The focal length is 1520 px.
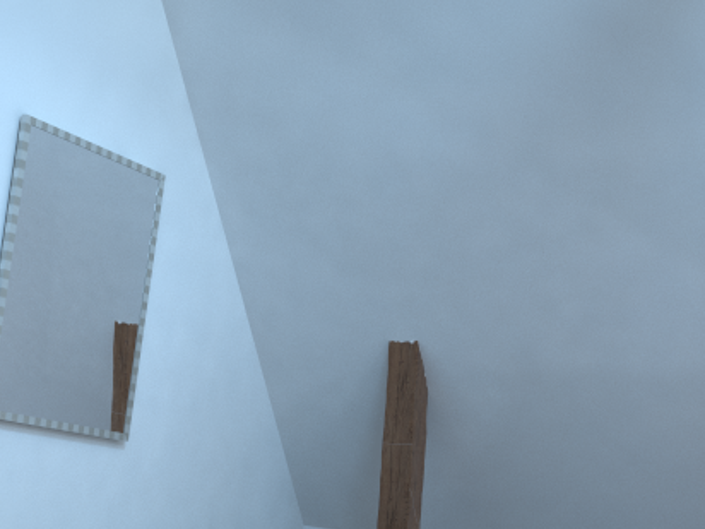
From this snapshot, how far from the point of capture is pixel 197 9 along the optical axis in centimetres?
664

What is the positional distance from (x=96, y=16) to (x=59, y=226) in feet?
2.97

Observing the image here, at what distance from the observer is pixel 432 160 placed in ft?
21.4

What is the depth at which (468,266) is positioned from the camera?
6701 millimetres

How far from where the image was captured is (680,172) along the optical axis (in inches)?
238

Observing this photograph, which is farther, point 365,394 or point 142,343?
point 365,394

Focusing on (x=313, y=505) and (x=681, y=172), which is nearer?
(x=681, y=172)

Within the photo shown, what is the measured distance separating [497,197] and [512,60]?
62 cm

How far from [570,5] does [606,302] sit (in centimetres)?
128

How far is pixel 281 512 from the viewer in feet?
25.5

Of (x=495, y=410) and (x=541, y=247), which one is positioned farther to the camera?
(x=495, y=410)

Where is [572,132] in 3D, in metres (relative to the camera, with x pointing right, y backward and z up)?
(0.85, -6.17, 0.51)

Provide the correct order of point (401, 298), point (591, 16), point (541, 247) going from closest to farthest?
1. point (591, 16)
2. point (541, 247)
3. point (401, 298)

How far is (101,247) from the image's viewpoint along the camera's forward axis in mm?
6319

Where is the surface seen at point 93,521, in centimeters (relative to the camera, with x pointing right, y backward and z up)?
(-111, -637, -110)

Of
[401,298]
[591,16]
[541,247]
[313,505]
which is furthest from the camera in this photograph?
[313,505]

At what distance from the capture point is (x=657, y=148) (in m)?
6.04

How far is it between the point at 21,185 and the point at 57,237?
0.99 ft

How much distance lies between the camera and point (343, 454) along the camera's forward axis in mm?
7601

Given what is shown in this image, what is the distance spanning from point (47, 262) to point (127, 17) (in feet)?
3.84

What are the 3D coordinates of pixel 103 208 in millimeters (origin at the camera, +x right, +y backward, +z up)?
(-1039, -6321, 238)

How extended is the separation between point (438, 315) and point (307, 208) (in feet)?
2.51

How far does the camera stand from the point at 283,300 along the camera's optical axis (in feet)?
23.8
